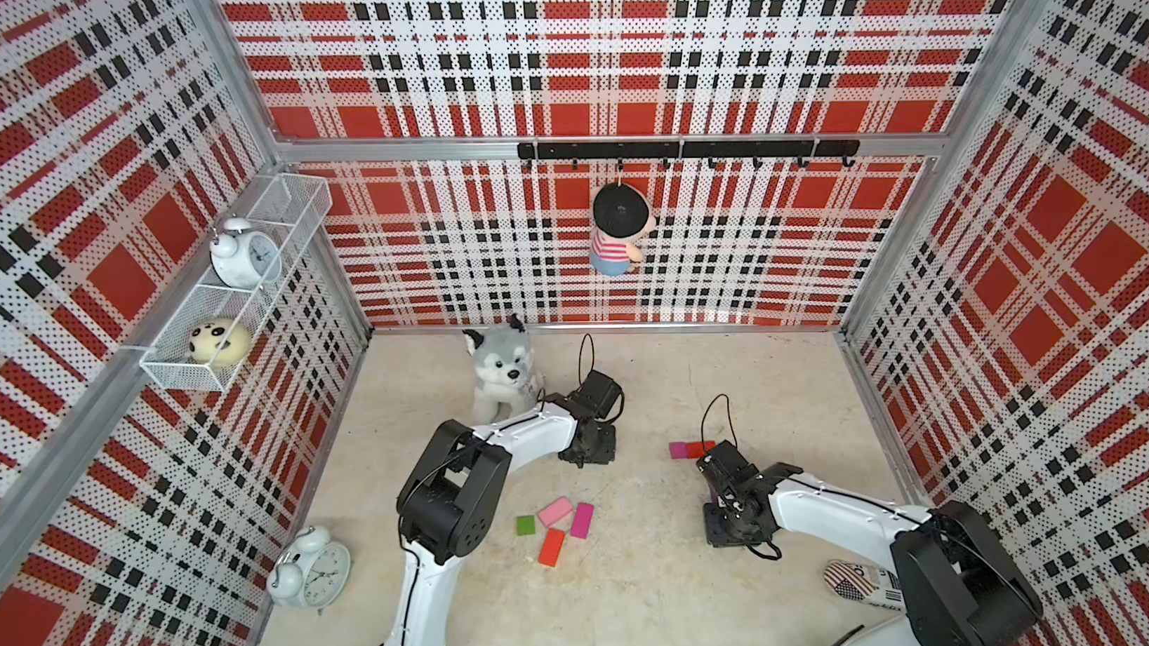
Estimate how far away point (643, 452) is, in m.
1.03
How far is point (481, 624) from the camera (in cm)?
81.9
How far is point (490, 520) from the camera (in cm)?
59.5
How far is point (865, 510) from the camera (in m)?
0.54
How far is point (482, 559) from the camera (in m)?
0.89
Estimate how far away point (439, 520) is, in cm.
55.0
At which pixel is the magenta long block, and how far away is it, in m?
(582, 519), 0.934 m
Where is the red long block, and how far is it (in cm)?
(554, 541), 90.1 cm
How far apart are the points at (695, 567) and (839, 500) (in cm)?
37.8
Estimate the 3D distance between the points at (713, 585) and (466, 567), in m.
0.42
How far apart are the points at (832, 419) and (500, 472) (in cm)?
80.3
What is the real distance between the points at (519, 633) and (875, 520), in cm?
56.1
